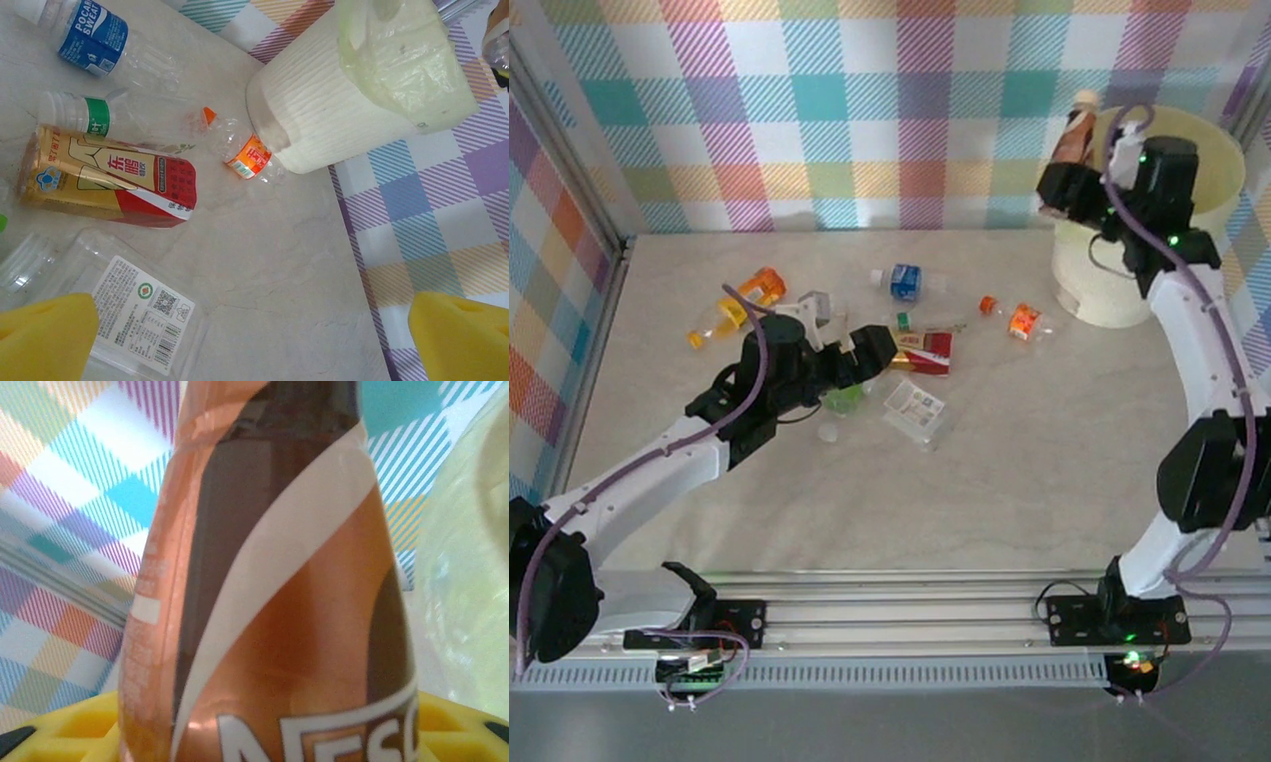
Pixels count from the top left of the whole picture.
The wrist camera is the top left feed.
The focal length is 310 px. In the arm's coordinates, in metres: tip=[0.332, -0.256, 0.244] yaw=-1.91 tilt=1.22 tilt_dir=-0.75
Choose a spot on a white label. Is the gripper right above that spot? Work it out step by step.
White label: pixel (136, 305)
Going straight down, the gripper lands at: (18, 359)
Error right in the picture ≈ 0.052 m
Error up in the picture ≈ 0.038 m
Picture right, in the arm's axes = (cos(yaw), sin(yaw)) = (cos(-1.91), sin(-1.91)) = (-0.333, -0.943)
Picture up, in the arm's axes = (-sin(yaw), cos(yaw)) = (0.943, -0.333)
Move = error right * picture right + error up * picture up = 0.052 * (-0.333, -0.943) + 0.038 * (0.943, -0.333) = (0.019, -0.062) m
Goal = tip + move = (0.332, -0.256) + (0.019, -0.062) = (0.351, -0.318) m
Distance to move = sqrt(0.019^2 + (-0.062)^2) = 0.065 m
Lined up (within 0.02 m)? 0.065 >= 0.02, so no
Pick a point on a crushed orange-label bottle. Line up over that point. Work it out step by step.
Crushed orange-label bottle: pixel (251, 155)
Going straight down, the gripper lands at: (18, 359)
Error right in the picture ≈ 0.175 m
Error up in the picture ≈ 0.256 m
Picture right, in the arm's axes = (cos(yaw), sin(yaw)) = (cos(-1.91), sin(-1.91)) = (-0.333, -0.943)
Picture up, in the arm's axes = (-sin(yaw), cos(yaw)) = (0.943, -0.333)
Move = error right * picture right + error up * picture up = 0.175 * (-0.333, -0.943) + 0.256 * (0.943, -0.333) = (0.183, -0.250) m
Goal = tip + move = (0.332, -0.256) + (0.183, -0.250) = (0.515, -0.506) m
Distance to move = sqrt(0.183^2 + (-0.250)^2) = 0.310 m
Lined up before moving (within 0.02 m)? 0.310 >= 0.02, so no
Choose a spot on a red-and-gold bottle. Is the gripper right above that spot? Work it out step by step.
Red-and-gold bottle: pixel (112, 179)
Going straight down, the gripper lands at: (18, 359)
Error right in the picture ≈ 0.003 m
Error up in the picture ≈ 0.123 m
Picture right, in the arm's axes = (cos(yaw), sin(yaw)) = (cos(-1.91), sin(-1.91)) = (-0.333, -0.943)
Picture up, in the arm's axes = (-sin(yaw), cos(yaw)) = (0.943, -0.333)
Move = error right * picture right + error up * picture up = 0.003 * (-0.333, -0.943) + 0.123 * (0.943, -0.333) = (0.115, -0.044) m
Goal = tip + move = (0.332, -0.256) + (0.115, -0.044) = (0.447, -0.300) m
Distance to move = sqrt(0.115^2 + (-0.044)^2) = 0.123 m
Lined up (within 0.02 m)? 0.123 >= 0.02, so no
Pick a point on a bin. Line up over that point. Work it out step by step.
Bin: pixel (318, 104)
Going straight down, the gripper lands at: (18, 359)
Error right in the picture ≈ 0.229 m
Error up in the picture ≈ 0.337 m
Picture right, in the arm's axes = (cos(yaw), sin(yaw)) = (cos(-1.91), sin(-1.91)) = (-0.333, -0.943)
Picture up, in the arm's axes = (-sin(yaw), cos(yaw)) = (0.943, -0.333)
Move = error right * picture right + error up * picture up = 0.229 * (-0.333, -0.943) + 0.337 * (0.943, -0.333) = (0.242, -0.328) m
Goal = tip + move = (0.332, -0.256) + (0.242, -0.328) = (0.574, -0.584) m
Distance to move = sqrt(0.242^2 + (-0.328)^2) = 0.408 m
Lined up before moving (within 0.02 m)? 0.408 >= 0.02, so no
